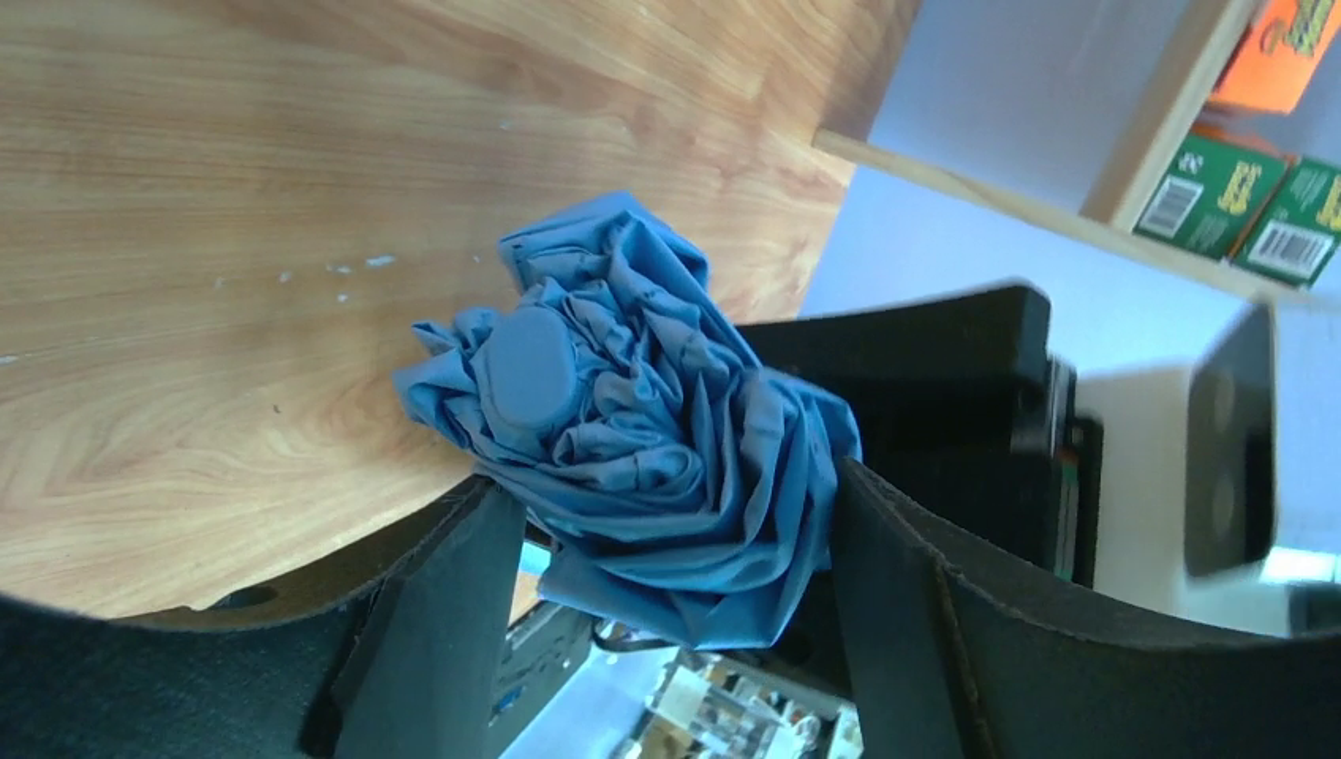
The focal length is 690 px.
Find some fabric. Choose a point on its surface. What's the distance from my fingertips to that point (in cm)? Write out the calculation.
Where the fingertips would meet: at (676, 466), depth ≈ 14.9 cm
Fabric: at (663, 449), depth ≈ 11.7 cm
Forward = object depth - fingertip depth = 11.7 - 14.9 = -3.2 cm
Right of the fingertips ≈ -0.2 cm
Down from the fingertips ≈ -0.7 cm
Straight-line distance = sqrt(forward^2 + right^2 + down^2) = sqrt((-3.2)^2 + (-0.2)^2 + (-0.7)^2) = 3.3 cm
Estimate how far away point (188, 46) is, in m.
0.115
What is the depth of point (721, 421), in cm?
12.5
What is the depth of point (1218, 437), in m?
0.117
